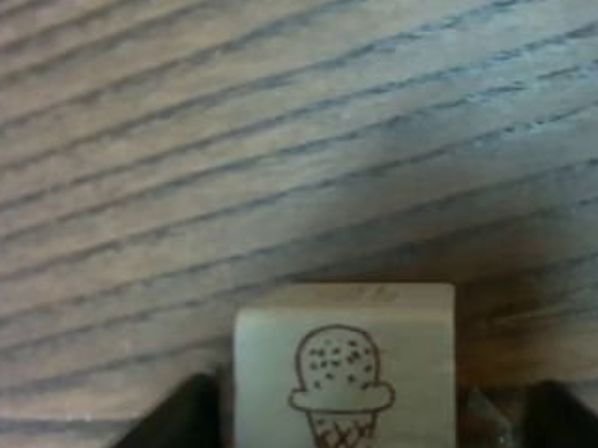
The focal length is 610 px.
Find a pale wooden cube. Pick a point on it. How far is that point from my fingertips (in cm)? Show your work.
Where the fingertips would meet: at (388, 410), depth: about 9.5 cm
Pale wooden cube: at (343, 345), depth: about 7.9 cm
Ahead = object depth - fingertip depth = 7.9 - 9.5 = -1.6 cm
Right of the fingertips: about -0.6 cm
Down from the fingertips: about -1.4 cm
Straight-line distance = sqrt(ahead^2 + right^2 + down^2) = sqrt((-1.6)^2 + (-0.6)^2 + (-1.4)^2) = 2.2 cm
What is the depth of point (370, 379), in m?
0.079
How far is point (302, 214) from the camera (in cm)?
11.4
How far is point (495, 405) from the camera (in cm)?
10.9
